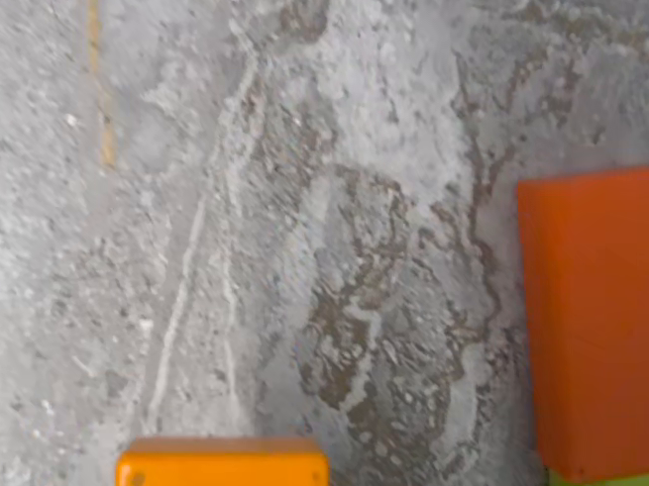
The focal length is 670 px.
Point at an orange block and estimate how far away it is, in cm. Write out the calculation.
Location: (603, 225)
Edges: (598, 173), (622, 477)
Size in the image = √((622 - 598)² + (477 - 173)²) = 305 px
Actual size ≈ 6.1 cm
Depth = focal length × actual size / size in the image = 670 × 6.1 / 305 = 13.4 cm
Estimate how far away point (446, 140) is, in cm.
14.8
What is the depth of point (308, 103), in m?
0.14
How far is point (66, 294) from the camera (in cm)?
14.4
